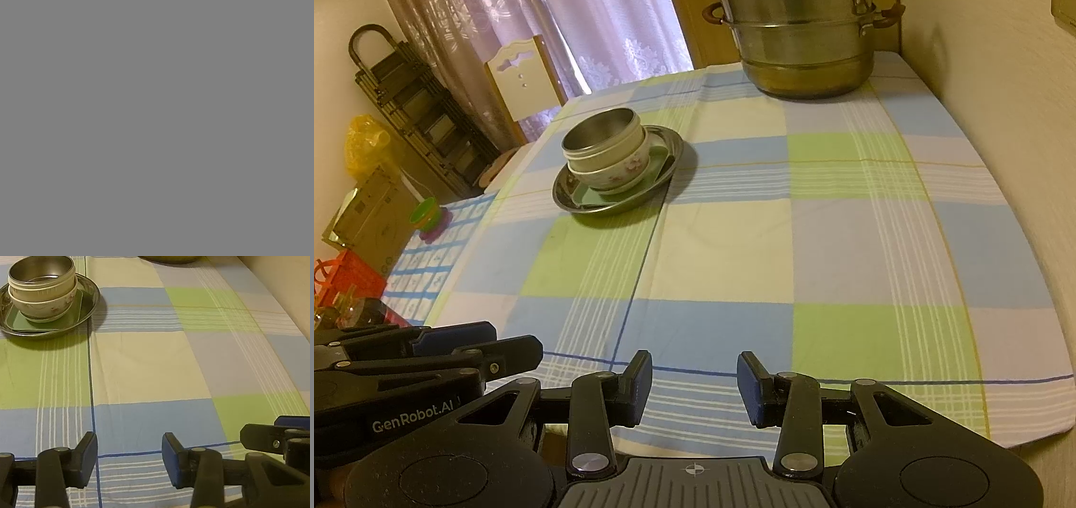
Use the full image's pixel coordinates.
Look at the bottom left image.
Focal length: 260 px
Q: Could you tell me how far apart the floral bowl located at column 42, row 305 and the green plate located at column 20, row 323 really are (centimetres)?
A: 9.0
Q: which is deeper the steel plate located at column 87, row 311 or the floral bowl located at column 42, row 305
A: steel plate
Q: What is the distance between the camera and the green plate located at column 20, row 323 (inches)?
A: 17.1
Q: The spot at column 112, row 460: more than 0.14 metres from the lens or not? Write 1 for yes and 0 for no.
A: 1
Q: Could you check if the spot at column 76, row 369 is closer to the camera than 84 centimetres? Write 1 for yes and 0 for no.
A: 1
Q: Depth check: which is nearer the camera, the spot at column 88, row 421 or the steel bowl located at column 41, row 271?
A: spot at column 88, row 421
